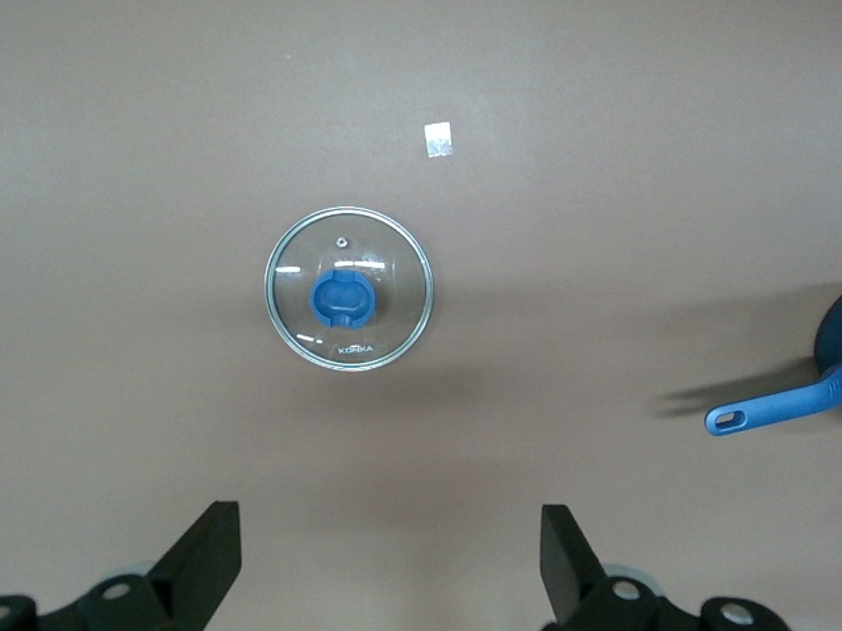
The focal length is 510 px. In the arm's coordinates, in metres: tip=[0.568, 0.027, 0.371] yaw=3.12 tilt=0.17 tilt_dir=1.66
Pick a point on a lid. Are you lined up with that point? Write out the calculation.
Lid: pixel (350, 289)
Going straight down, the gripper lands at: (407, 287)
Error right in the picture ~ -0.052 m
Error up in the picture ~ 0.010 m
Picture right, in the arm's axes = (cos(yaw), sin(yaw)) = (cos(3.12), sin(3.12)) = (-1.000, 0.022)
Picture up, in the arm's axes = (-sin(yaw), cos(yaw)) = (-0.022, -1.000)
Move = error right * picture right + error up * picture up = -0.052 * (-1.000, 0.022) + 0.010 * (-0.022, -1.000) = (0.052, -0.011) m
Goal = tip + move = (0.568, 0.027) + (0.052, -0.011) = (0.620, 0.016) m
Length of the move = sqrt(0.052**2 + (-0.011)**2) = 0.053 m
Lined up (within 0.02 m)? 0.053 >= 0.02, so no
